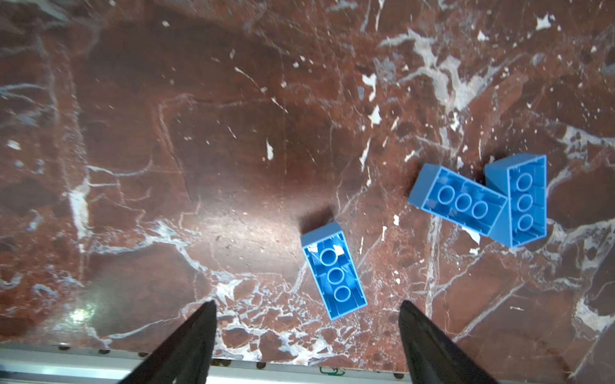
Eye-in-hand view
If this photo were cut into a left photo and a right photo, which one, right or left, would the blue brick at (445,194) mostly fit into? Right.
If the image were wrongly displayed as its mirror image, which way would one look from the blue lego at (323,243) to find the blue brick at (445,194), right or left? Left.
